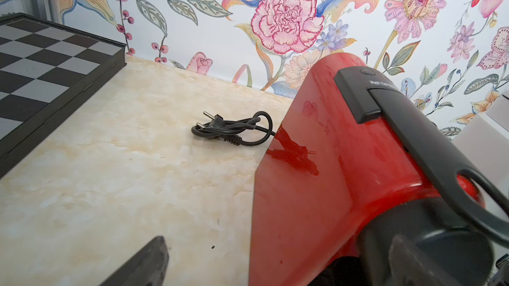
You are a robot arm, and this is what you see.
How far is the red machine at (327, 169) in front of your fingers, counting only the gripper's forward direction?
2.5 inches.
how much do we shift the wrist sideways to center the fingers on the red machine at (327, 169)
1.3 inches to the right.
